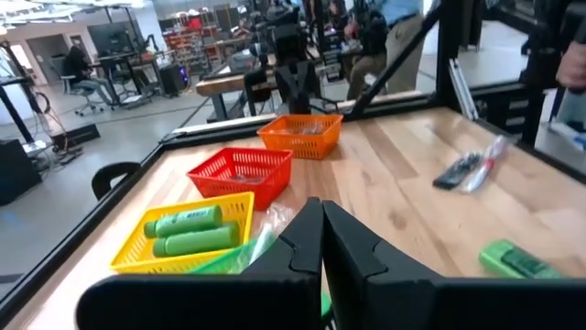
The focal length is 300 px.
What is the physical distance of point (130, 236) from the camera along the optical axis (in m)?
0.38

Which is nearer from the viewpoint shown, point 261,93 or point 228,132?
point 261,93

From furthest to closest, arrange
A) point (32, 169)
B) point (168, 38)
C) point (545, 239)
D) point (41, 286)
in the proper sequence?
point (168, 38) → point (32, 169) → point (41, 286) → point (545, 239)

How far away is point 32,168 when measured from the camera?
10.343ft

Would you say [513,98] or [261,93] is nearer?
[261,93]

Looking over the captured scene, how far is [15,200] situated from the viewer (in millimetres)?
2969

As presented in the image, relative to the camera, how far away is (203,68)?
180.90 inches

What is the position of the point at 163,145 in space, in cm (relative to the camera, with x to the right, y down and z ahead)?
(-37.8, -6.6, 85.1)

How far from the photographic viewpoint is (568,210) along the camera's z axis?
35.9 centimetres

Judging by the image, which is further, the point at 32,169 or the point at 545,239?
the point at 32,169

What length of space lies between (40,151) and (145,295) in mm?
4531

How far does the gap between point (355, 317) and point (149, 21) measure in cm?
523.7

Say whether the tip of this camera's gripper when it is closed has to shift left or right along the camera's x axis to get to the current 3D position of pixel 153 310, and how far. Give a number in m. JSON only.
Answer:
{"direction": "left", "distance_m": 0.027}

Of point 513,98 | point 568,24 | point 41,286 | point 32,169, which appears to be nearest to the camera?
point 41,286

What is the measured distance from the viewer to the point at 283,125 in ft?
2.40

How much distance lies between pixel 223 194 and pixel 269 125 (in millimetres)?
250

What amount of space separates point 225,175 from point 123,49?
484.0 centimetres

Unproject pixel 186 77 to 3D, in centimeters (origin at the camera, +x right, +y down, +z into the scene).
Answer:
(-170.7, -143.1, 465.4)

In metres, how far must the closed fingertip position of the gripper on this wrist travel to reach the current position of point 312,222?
0.03

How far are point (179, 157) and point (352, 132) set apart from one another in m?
0.46

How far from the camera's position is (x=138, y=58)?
14.682 ft

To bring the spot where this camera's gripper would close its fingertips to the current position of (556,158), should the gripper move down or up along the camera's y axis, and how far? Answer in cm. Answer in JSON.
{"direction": "up", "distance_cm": 3.5}

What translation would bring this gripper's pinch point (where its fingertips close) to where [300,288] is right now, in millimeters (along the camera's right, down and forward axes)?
(-9, -5, -75)

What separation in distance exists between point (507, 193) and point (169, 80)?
494.8cm

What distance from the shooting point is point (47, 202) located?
2783mm

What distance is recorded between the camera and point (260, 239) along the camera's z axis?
1.017 ft

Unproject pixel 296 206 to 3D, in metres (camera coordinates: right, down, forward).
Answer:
(0.002, 0.062, 0.481)
